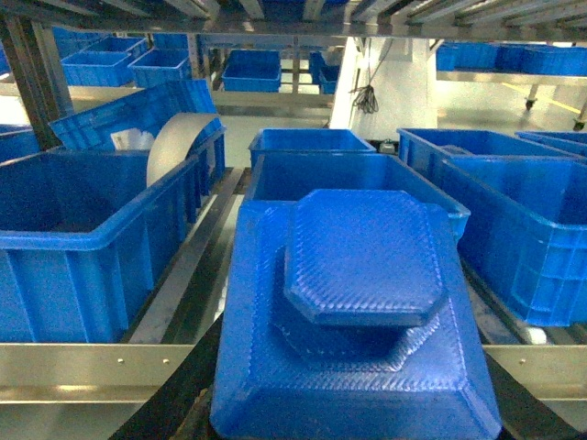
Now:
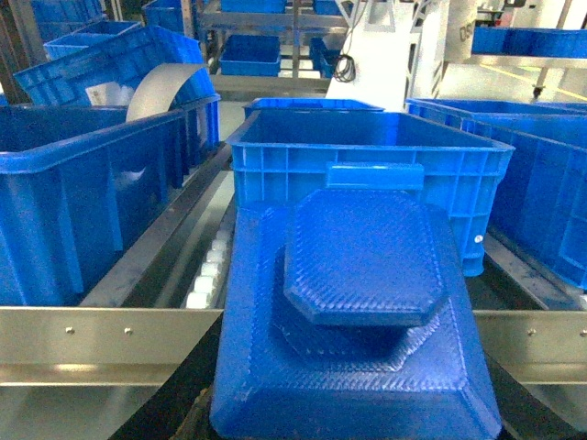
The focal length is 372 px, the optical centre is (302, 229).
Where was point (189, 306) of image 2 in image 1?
hidden
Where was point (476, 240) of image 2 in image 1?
hidden
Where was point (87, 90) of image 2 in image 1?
[112, 135]
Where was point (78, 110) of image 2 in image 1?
[104, 157]
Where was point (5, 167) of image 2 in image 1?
[81, 246]
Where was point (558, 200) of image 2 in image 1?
[510, 248]
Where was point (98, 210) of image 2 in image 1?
[137, 261]
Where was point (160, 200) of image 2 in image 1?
[179, 234]
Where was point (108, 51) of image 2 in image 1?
[131, 103]
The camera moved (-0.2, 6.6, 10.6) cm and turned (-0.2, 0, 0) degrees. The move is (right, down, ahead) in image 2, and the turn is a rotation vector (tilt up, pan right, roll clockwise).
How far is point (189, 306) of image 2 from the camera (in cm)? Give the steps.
Match in image 1: hidden, so can't triangulate
Depth ~ 41.2 cm
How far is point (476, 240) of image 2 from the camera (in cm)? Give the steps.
Match in image 1: hidden, so can't triangulate
Depth ~ 45.1 cm
